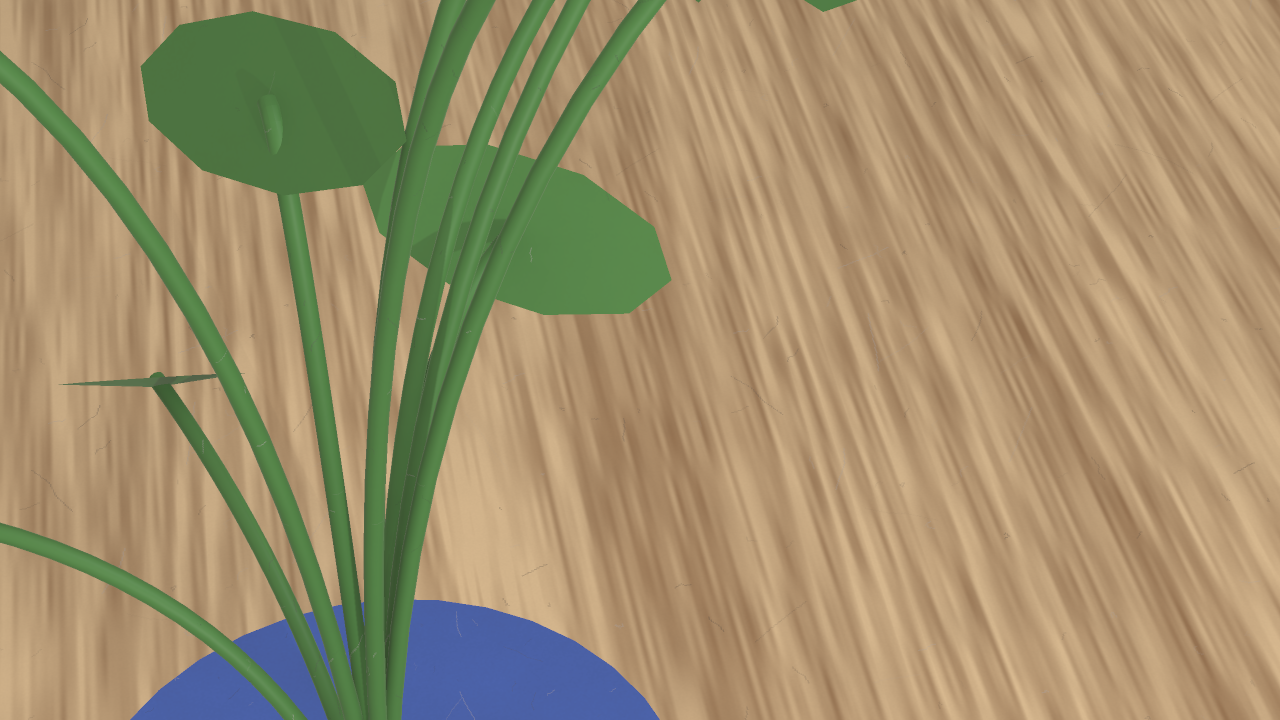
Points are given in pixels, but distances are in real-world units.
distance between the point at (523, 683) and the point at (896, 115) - 0.439 metres
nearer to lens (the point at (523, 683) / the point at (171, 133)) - The point at (171, 133)
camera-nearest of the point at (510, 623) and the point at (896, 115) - The point at (510, 623)
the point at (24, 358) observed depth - 0.841 metres
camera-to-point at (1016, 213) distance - 0.899 metres
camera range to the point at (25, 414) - 0.820 metres
